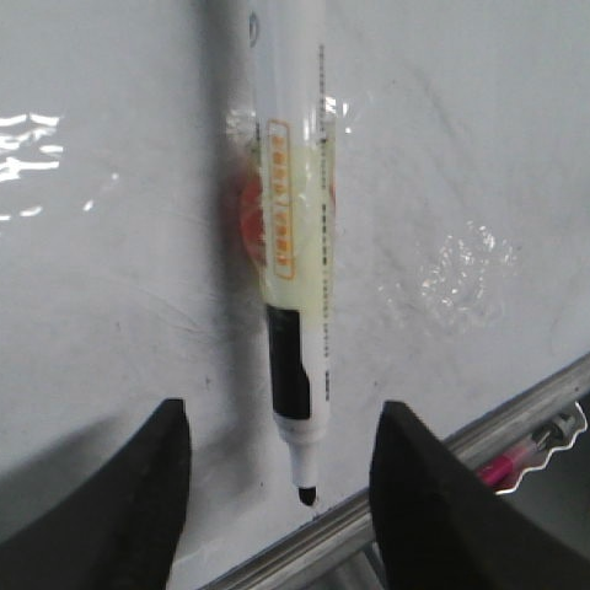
| fingertip-to-marker located at (288, 30) displacement | Right by 1 mm, up by 74 mm, forward by 32 mm |
